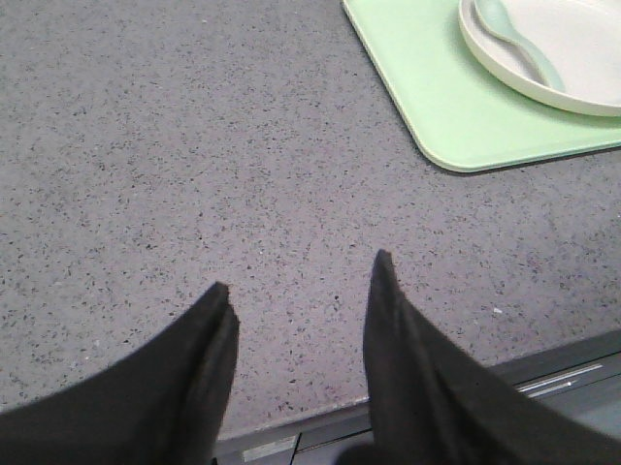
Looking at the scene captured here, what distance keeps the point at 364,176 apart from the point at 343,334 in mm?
127

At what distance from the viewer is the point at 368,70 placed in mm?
436

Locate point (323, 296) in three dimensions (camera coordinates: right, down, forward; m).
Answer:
(0.008, 0.055, 0.301)

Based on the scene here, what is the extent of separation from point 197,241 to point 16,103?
199mm

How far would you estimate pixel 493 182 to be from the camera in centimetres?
36.8

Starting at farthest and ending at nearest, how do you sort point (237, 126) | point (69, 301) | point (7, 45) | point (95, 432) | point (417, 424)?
1. point (7, 45)
2. point (237, 126)
3. point (69, 301)
4. point (417, 424)
5. point (95, 432)

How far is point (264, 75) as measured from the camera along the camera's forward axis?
0.422 metres

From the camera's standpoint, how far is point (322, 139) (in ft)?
1.251

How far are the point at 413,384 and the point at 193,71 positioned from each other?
0.384 metres

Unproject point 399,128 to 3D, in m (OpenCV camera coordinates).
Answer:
(0.073, -0.069, 0.395)

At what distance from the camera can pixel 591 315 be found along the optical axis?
1.009 feet

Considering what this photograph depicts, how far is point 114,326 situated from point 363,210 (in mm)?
179

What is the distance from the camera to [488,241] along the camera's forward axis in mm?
335

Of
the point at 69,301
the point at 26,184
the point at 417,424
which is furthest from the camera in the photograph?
the point at 26,184

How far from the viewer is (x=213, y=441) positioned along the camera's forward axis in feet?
0.345

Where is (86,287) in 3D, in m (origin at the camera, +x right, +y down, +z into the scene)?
(-0.137, 0.047, 0.293)

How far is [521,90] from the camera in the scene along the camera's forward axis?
414 millimetres

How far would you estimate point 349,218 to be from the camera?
0.338 meters

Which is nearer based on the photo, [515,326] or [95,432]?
[95,432]

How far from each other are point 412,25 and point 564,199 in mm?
228

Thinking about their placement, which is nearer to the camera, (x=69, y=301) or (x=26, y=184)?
(x=69, y=301)

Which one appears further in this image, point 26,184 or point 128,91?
point 128,91

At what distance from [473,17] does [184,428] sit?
495 mm
